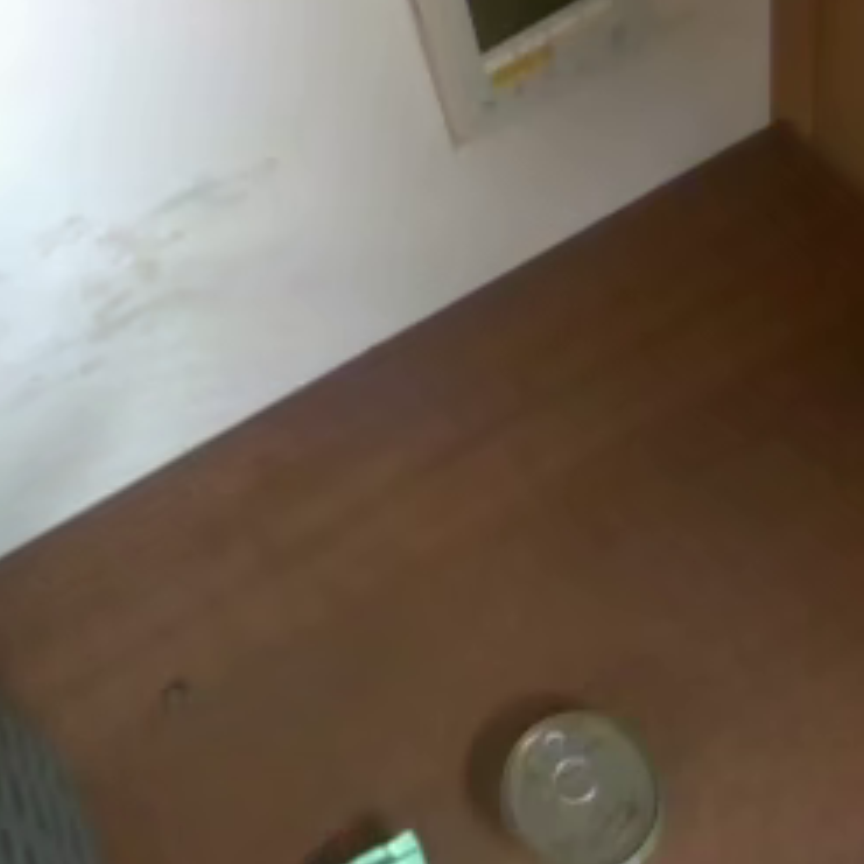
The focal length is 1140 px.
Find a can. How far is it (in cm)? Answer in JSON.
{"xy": [582, 813], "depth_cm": 53.0}
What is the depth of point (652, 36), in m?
0.662
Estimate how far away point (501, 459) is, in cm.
68.2
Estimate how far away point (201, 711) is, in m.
0.635
